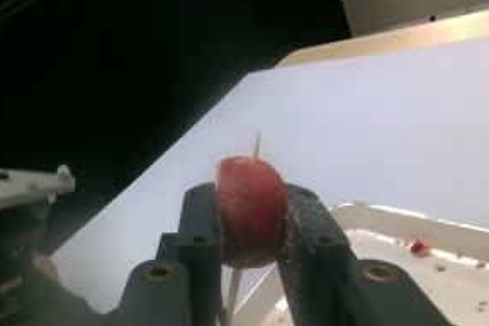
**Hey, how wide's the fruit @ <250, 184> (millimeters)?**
17 millimeters

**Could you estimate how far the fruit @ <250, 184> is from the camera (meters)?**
0.095 meters

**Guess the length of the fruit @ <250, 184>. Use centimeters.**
3.0 centimeters

